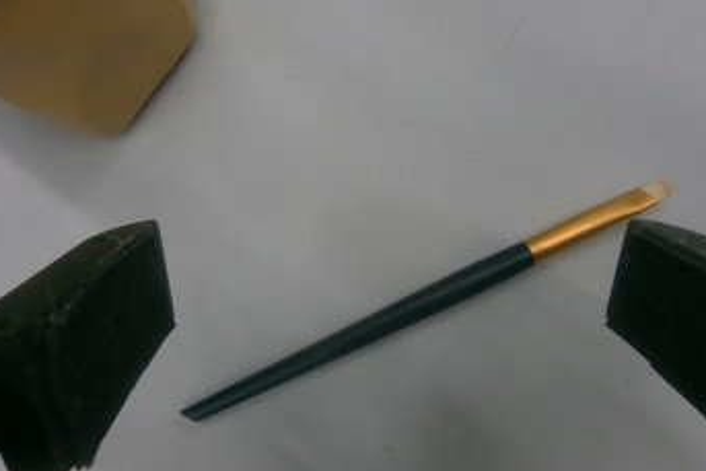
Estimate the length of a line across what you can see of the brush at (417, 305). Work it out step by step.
Real span ~ 15.1 cm
Edge pixels: (184, 415), (669, 187)
Span in the image = sqrt((669 - 184)**2 + (415 - 187)**2) = 536 px
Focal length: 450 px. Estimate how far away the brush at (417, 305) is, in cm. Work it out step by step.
Distance = focal length * real span / span in the image = 450 * 15.1 / 536 = 12.7 cm
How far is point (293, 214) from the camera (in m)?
0.14
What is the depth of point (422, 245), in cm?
13.0
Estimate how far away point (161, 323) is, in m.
0.08
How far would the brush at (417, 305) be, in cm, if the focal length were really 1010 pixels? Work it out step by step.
Distance = focal length * real span / span in the image = 1010 * 15.1 / 536 = 28.5 cm
